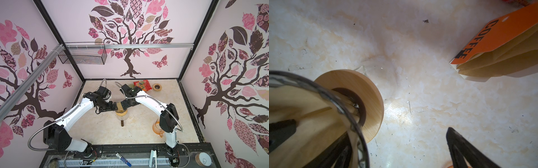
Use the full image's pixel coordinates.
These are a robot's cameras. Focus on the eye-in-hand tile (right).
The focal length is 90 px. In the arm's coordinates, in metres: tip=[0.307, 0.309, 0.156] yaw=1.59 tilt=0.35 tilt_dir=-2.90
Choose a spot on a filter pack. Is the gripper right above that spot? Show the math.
Filter pack: at (501, 43)
Where the gripper would land: (403, 93)
Gap right in the image: about 0.137 m
Gap up in the image: about 0.090 m
Image right, in the arm's axes = (cos(yaw), sin(yaw)) = (cos(1.59), sin(1.59)) = (-0.019, 1.000)
Image up, in the arm's axes = (-sin(yaw), cos(yaw)) = (-1.000, -0.019)
Move = gap right * image right + gap up * image up = 0.137 * (-0.019, 1.000) + 0.090 * (-1.000, -0.019) = (-0.093, 0.135) m
Goal = tip + move = (0.307, 0.309) + (-0.093, 0.135) = (0.214, 0.444) m
Length of the move = sqrt((-0.093)^2 + 0.135^2) = 0.164 m
Lined up (within 0.02 m)? 0.164 >= 0.02, so no
